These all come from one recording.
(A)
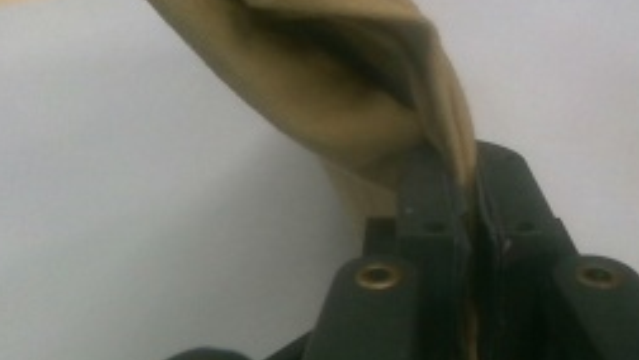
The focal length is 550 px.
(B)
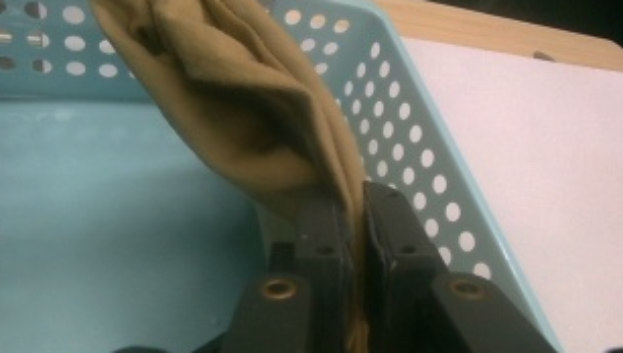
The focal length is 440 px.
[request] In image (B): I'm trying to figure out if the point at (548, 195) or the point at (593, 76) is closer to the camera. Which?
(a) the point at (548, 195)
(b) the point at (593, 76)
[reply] (a) the point at (548, 195)
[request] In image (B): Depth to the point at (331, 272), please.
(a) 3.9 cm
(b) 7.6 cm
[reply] (b) 7.6 cm
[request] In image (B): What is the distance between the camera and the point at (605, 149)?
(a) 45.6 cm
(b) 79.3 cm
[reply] (a) 45.6 cm
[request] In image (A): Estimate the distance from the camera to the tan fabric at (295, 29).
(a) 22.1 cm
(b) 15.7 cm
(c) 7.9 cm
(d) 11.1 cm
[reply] (d) 11.1 cm
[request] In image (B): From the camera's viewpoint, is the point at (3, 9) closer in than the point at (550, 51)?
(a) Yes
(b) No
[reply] (a) Yes
